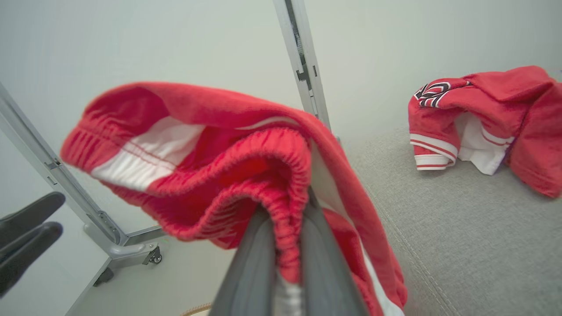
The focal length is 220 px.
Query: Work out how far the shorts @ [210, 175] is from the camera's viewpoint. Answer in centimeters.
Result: Roughly 8.1 centimeters from the viewpoint.
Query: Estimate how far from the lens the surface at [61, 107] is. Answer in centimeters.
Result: Around 71.0 centimeters.
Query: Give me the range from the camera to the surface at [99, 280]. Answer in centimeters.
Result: Estimated at 84.7 centimeters.
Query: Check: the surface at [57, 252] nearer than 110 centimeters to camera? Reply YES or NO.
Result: YES
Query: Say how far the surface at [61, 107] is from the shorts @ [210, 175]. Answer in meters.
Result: ~0.977 meters
